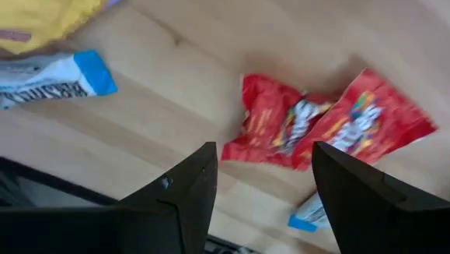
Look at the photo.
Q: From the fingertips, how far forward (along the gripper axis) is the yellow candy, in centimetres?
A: 4.1 cm
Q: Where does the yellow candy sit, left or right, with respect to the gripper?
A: Left
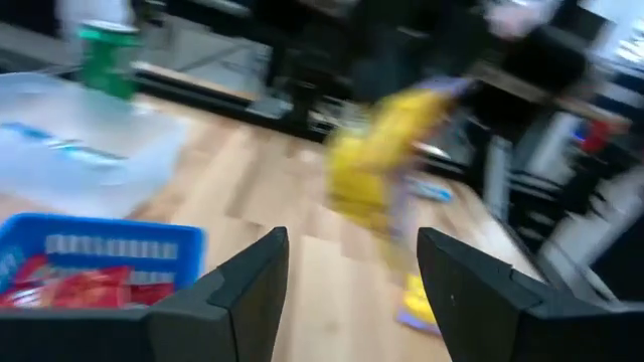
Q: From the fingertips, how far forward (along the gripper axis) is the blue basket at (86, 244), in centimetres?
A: 9.0 cm
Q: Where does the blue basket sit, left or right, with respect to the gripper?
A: Left
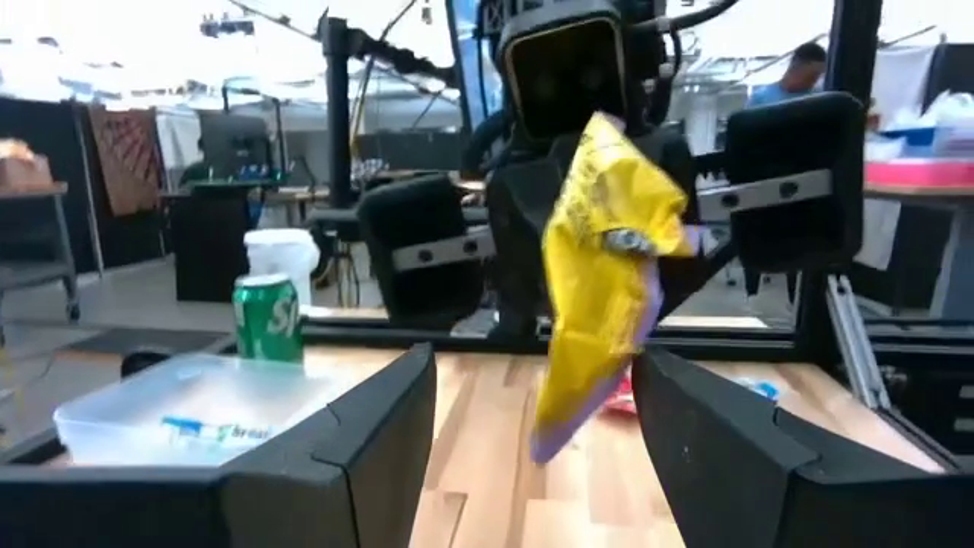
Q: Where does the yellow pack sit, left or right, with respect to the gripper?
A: Right
